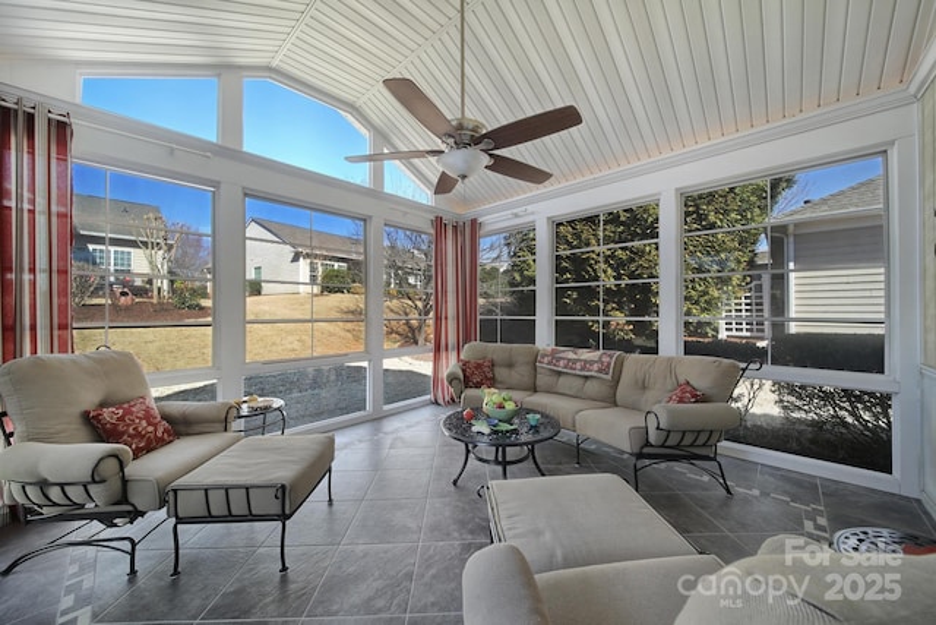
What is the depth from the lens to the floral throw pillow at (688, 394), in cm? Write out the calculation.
Opposite edges: (666, 399), (705, 398)
Actual span across the line of sight ≈ 29.7 cm
Apparent span = √((705 - 666)² + (399 - 398)²) = 39 px
Focal length ≈ 360 px
Depth = focal length · actual span / apparent span = 360 · 29.7 / 39 = 274.2 cm
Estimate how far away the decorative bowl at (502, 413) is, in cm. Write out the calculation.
Opposite edges: (482, 411), (518, 412)
Actual span across the line of sight ≈ 27.8 cm
Apparent span = √((518 - 482)² + (412 - 411)²) = 36 px
Depth = focal length · actual span / apparent span = 360 · 27.8 / 36 = 278.0 cm
